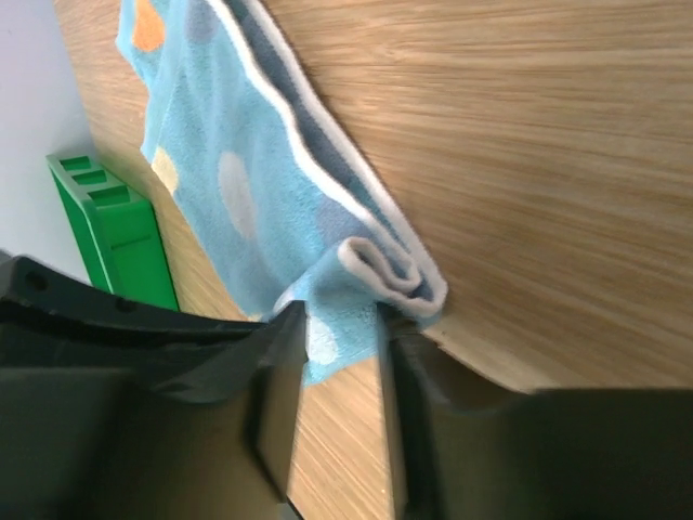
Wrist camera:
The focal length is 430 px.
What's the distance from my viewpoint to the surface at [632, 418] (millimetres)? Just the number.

32

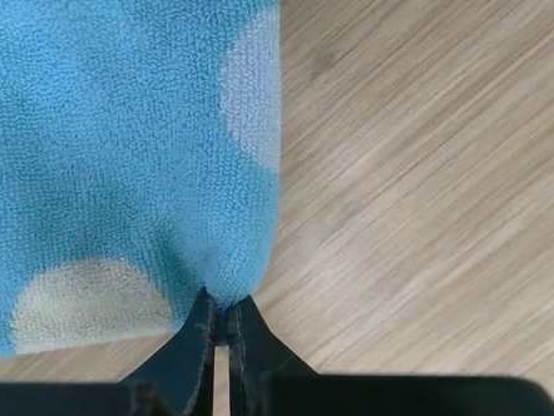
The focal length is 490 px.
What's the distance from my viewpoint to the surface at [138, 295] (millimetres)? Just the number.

151

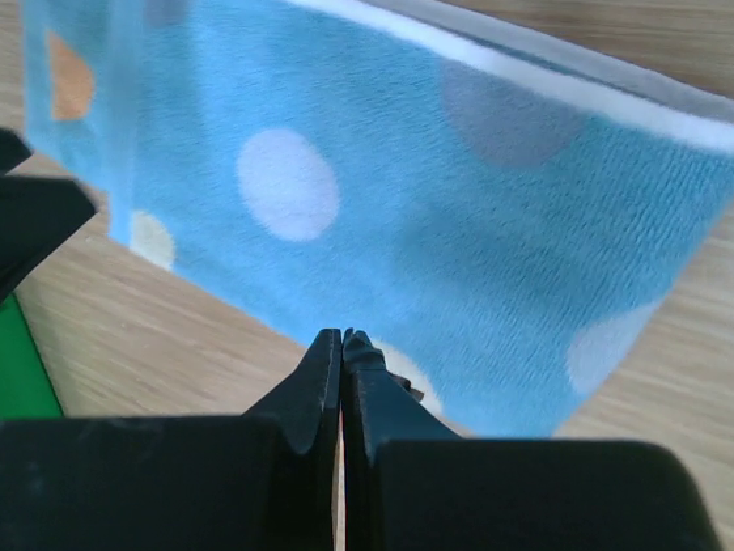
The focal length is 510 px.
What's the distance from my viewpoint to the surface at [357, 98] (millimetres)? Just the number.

170

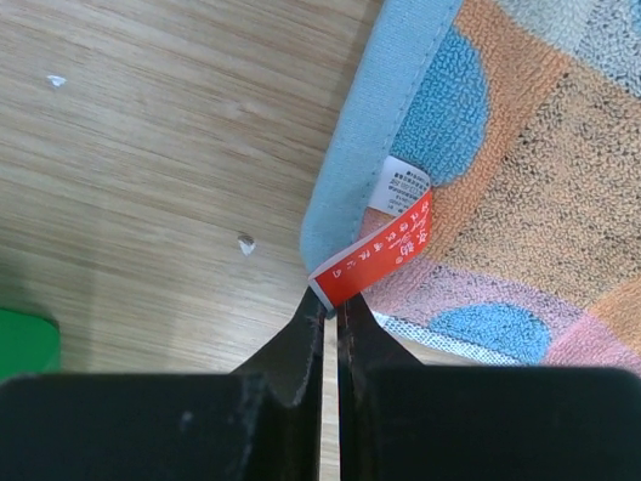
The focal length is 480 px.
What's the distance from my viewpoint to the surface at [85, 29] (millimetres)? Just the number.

109

